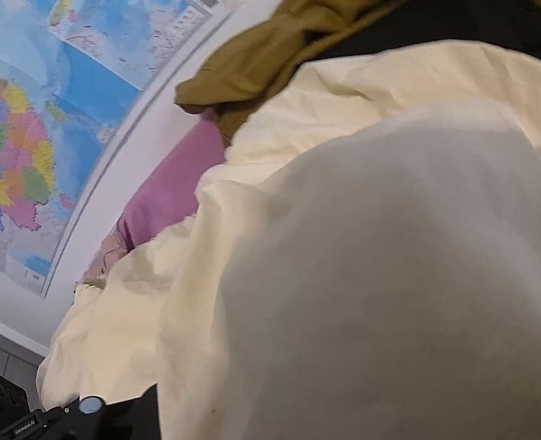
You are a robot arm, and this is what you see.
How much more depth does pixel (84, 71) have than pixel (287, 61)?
104 mm

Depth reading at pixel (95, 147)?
368 mm

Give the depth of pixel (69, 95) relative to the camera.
302 mm

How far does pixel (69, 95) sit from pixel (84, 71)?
46 mm

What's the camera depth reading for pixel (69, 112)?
320 mm

